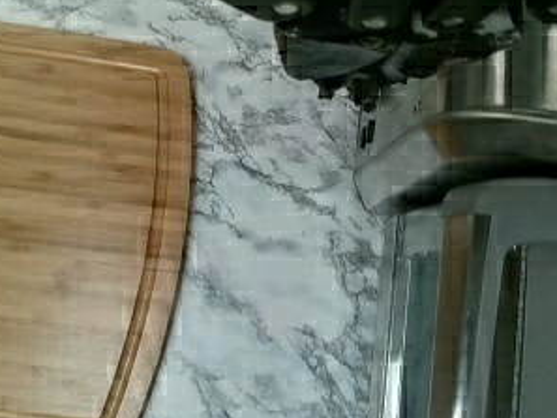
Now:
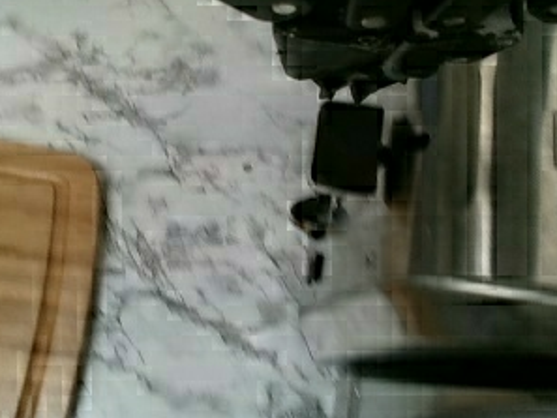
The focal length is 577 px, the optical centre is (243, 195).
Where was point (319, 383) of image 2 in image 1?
[369, 230]
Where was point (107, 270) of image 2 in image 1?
[200, 146]
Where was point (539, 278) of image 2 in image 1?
[541, 109]
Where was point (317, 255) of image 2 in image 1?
[370, 122]
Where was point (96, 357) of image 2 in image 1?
[197, 212]
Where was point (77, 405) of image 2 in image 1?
[187, 248]
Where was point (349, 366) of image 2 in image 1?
[396, 201]
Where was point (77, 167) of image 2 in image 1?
[170, 60]
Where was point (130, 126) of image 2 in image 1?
[207, 25]
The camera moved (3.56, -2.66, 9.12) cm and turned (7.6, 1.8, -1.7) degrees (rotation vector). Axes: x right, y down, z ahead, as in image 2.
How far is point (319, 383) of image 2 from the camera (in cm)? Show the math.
In image 1: (369, 230)
Lens distortion: small
Corrected for the turn = (369, 230) rotated by (-7.6, -1.8, 1.7) degrees = (350, 311)
Parallax in y = 311 - 383 = -72 px
Pixels from centre = 311 - 195 = 116 px
Depth = (focal length · move down - pixels from centre · move ahead) / parallax = (577 · (-2.66) - 116 · 9.12) / (-72) = (-1534.82 - 1057.92) / (-72) = -2592.74 / (-72) = 36.0 cm
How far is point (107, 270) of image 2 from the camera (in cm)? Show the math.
In image 1: (200, 146)
Lens distortion: small
Corrected for the turn = (200, 146) rotated by (-7.6, -1.8, 1.7) degrees = (182, 221)
Parallax in x = 182 - 107 = 75 px
Pixels from centre = 182 - 243 = -61 px
Depth = (focal length · move right - pixels from centre · move ahead) / parallax = (577 · 3.56 - (-61) · 9.12) / 75 = (2054.12 - (-556.32)) / 75 = 2610.44 / 75 = 34.8 cm
